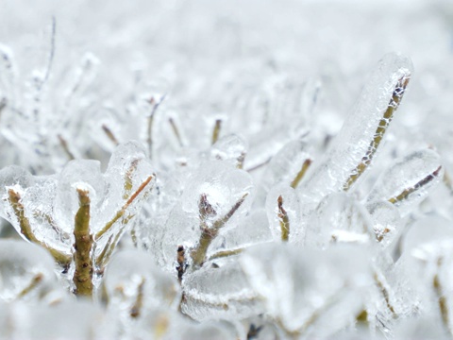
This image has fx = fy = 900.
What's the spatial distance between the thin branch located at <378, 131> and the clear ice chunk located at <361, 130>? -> 0.5 cm
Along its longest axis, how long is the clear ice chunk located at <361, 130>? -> My estimate is 4.9 cm.
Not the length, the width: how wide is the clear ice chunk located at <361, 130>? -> Something like 1.1 cm.
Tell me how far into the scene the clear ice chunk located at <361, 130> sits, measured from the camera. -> Maybe 25.8 cm.
